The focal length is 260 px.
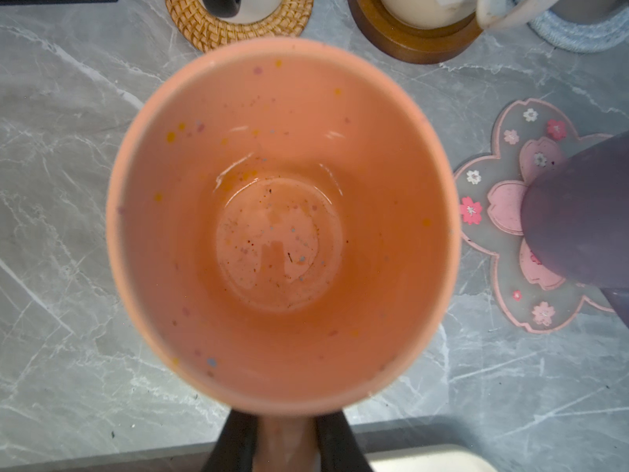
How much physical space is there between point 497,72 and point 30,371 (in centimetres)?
37.2

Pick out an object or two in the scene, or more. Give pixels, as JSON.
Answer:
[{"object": "peach-orange cup", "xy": [282, 228]}]

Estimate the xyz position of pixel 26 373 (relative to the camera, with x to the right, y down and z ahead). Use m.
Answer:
(-0.175, 0.078, 0.143)

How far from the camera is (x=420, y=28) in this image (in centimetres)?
19.6

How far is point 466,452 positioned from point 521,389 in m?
0.06

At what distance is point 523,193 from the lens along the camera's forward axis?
207mm

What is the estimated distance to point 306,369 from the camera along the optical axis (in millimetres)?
77

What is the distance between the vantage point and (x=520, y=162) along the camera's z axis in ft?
0.69

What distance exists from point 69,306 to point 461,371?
25.5cm

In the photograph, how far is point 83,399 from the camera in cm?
14.7

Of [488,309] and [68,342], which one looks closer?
[68,342]

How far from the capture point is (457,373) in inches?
7.36

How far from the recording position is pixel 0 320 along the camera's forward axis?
0.14 metres

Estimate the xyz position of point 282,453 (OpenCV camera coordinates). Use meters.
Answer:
(-0.008, 0.046, 0.060)

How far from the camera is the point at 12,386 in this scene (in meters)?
0.14

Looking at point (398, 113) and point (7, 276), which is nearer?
point (398, 113)

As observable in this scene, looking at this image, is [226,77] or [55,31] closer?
[226,77]

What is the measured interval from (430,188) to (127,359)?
0.19 meters
